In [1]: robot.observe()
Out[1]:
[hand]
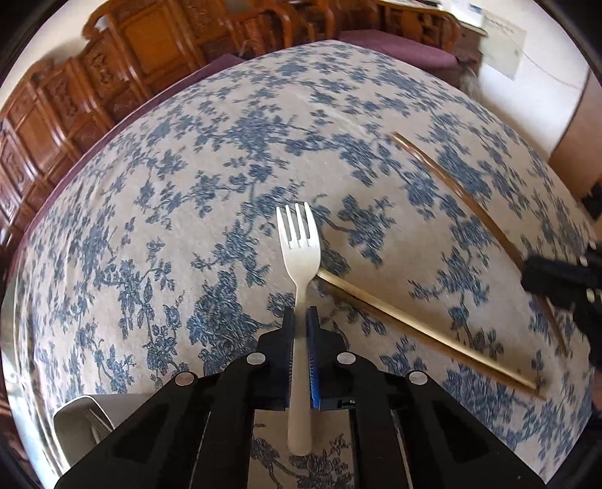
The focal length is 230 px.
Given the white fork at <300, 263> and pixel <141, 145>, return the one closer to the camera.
The white fork at <300, 263>

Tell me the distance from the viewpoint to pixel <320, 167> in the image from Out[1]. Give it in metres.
0.18 m

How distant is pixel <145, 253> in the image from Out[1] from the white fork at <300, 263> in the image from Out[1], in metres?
0.14 m

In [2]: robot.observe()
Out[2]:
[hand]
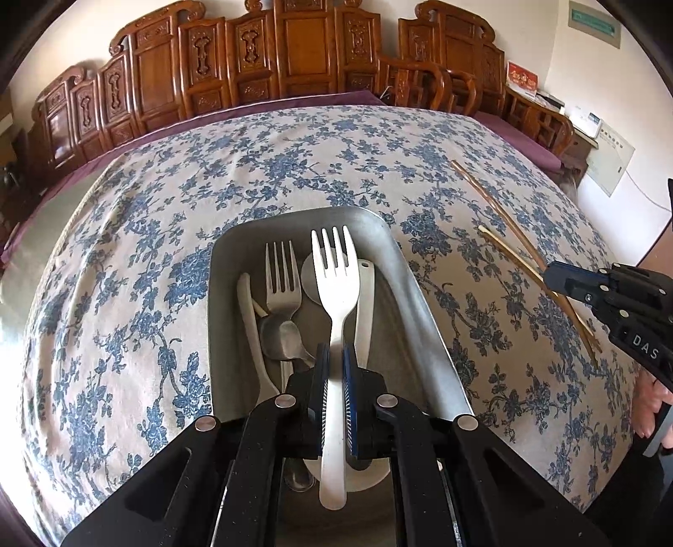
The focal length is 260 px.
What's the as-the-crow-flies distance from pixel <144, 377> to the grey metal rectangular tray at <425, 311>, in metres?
0.21 m

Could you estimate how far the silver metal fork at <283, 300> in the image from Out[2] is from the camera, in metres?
0.19 m

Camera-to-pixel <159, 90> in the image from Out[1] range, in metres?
0.67 m

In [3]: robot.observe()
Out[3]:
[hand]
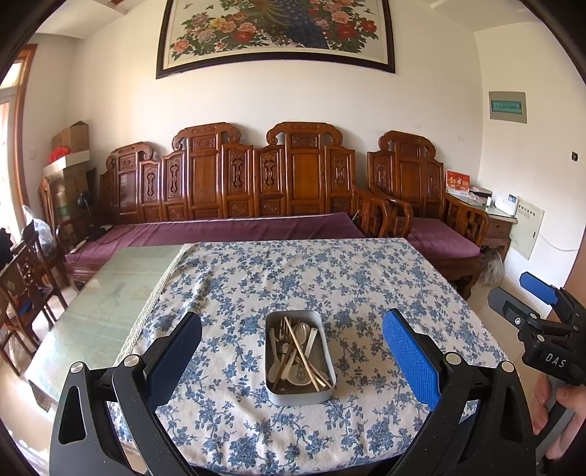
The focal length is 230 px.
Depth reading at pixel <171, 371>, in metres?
0.08 m

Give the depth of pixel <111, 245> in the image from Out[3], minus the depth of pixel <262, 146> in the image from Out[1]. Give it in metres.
0.94 m

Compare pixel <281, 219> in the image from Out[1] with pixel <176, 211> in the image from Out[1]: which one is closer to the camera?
Pixel <281, 219> in the image from Out[1]

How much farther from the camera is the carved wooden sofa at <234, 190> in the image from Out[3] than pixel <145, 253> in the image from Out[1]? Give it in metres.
1.31 m

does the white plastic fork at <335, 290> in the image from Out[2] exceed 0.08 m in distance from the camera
Yes

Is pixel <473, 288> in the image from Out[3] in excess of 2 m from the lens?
No

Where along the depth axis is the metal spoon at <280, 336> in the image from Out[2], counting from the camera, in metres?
0.17 m

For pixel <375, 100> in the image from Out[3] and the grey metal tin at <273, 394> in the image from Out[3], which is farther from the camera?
Pixel <375, 100> in the image from Out[3]

